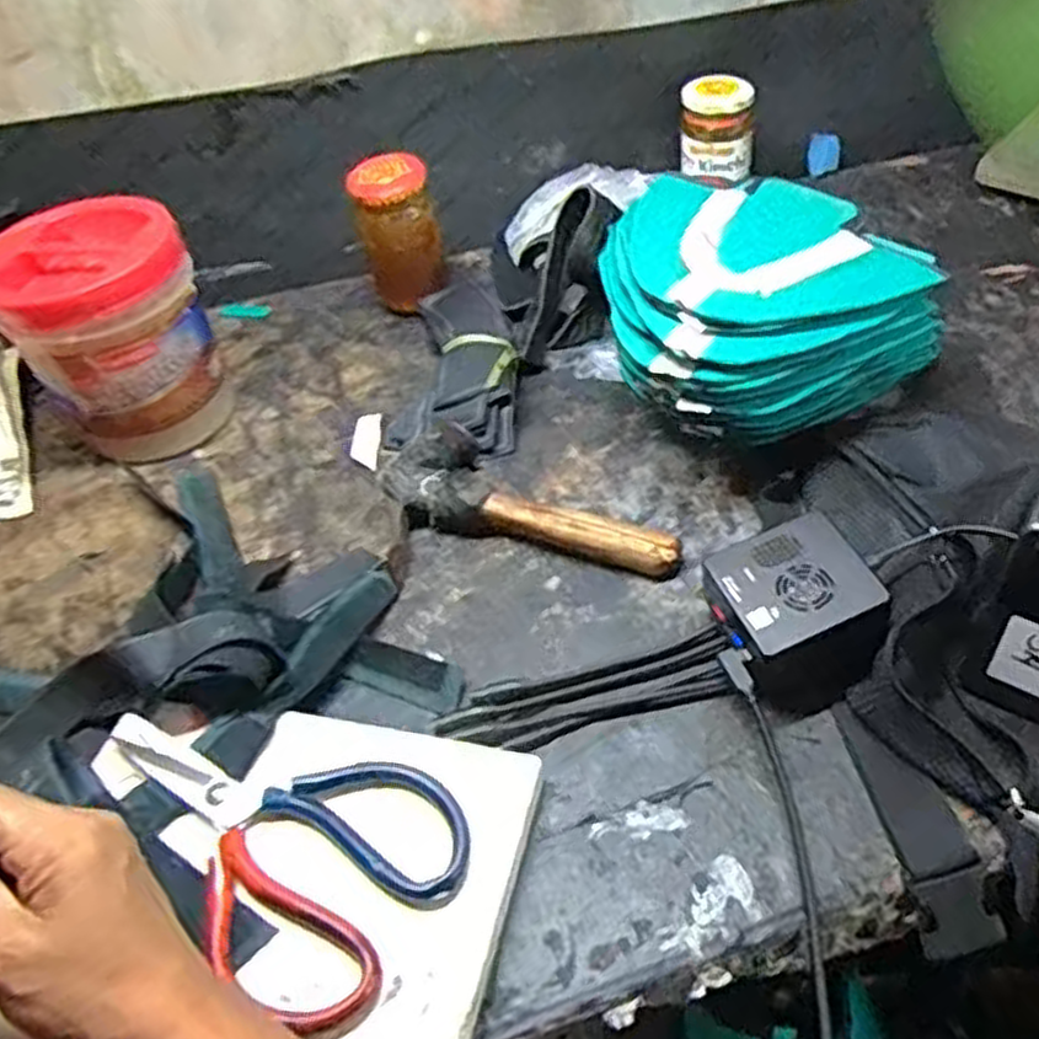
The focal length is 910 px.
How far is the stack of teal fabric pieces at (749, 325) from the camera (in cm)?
61.9
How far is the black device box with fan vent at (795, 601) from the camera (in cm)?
49.4
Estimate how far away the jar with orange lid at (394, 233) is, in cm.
71.2
